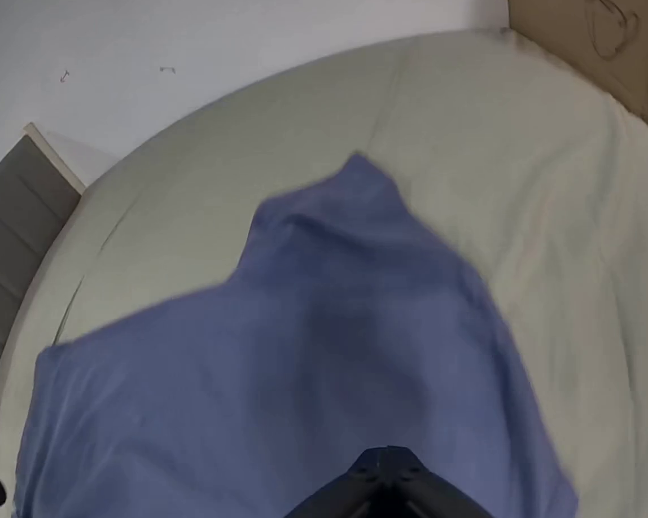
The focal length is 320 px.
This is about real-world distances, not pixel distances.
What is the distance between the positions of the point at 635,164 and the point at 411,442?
0.35m

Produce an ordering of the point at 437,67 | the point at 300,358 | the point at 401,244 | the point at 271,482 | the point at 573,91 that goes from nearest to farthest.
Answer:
the point at 271,482, the point at 300,358, the point at 401,244, the point at 573,91, the point at 437,67

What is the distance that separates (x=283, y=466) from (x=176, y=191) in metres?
0.46

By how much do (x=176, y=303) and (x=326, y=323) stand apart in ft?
0.59

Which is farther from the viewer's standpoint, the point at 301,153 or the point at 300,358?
the point at 301,153

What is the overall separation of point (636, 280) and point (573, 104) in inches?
11.64

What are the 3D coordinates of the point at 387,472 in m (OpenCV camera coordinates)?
(0.017, 0.063, 0.079)

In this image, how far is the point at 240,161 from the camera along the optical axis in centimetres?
46.8

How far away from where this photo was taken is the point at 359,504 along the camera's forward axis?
6.5cm

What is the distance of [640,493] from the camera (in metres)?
0.08

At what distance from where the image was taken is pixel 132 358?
0.30m

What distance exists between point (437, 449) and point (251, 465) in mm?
124

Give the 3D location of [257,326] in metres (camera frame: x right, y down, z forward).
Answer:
(-0.054, 0.053, 0.253)

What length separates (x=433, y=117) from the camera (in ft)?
1.21

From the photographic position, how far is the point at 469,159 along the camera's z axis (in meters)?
0.29

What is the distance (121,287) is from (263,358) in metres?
0.29

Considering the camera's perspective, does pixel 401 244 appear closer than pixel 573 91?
Yes

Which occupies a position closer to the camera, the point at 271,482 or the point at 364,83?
the point at 271,482

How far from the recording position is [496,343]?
17.4 centimetres

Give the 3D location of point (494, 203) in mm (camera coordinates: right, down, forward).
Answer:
(142, -52, 246)

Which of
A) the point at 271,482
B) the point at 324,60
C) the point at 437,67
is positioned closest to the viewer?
the point at 271,482

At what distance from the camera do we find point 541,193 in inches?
9.26

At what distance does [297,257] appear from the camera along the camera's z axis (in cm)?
28.4
